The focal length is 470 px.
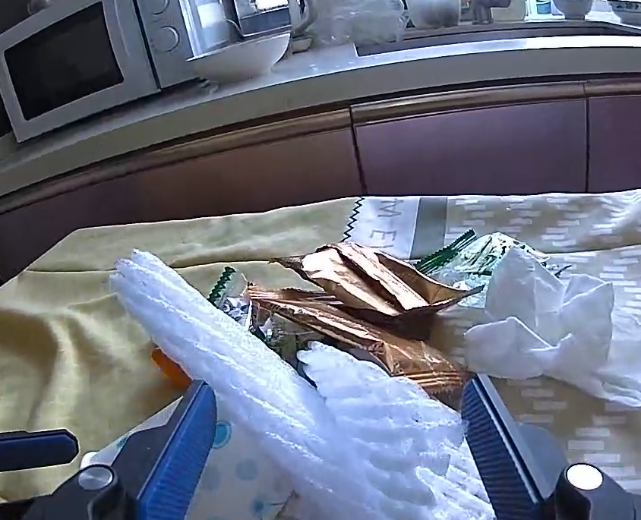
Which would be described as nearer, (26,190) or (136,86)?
(26,190)

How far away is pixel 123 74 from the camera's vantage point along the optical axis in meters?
0.740

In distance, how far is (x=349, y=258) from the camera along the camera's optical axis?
0.258 meters

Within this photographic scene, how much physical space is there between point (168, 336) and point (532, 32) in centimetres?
107.4

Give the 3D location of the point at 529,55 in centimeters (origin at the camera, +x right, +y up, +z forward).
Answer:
(27.1, 27.1, 52.7)

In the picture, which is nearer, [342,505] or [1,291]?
[342,505]

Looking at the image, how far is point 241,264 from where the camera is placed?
34.7cm

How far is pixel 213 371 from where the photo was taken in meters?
0.143

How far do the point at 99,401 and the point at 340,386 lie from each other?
173 millimetres

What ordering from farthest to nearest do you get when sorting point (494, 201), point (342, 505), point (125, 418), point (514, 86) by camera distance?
1. point (514, 86)
2. point (494, 201)
3. point (125, 418)
4. point (342, 505)

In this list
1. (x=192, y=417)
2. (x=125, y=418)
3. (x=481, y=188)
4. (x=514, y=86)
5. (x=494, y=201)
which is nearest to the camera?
(x=192, y=417)

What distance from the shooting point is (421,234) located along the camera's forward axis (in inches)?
12.85

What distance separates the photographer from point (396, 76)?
0.560m

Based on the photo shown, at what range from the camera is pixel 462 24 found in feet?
3.054

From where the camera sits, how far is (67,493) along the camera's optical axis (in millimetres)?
68

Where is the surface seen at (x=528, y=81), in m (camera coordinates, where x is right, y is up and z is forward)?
(0.276, 0.242, 0.551)

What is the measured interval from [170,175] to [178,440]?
0.604m

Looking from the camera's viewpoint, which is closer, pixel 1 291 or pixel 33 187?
pixel 1 291

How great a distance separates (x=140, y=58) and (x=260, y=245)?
576 millimetres

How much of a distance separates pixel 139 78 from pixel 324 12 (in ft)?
1.482

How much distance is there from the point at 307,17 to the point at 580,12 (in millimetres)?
672

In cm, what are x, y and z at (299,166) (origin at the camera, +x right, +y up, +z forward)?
(-2.9, 12.7, 63.0)

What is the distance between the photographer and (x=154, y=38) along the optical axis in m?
0.726
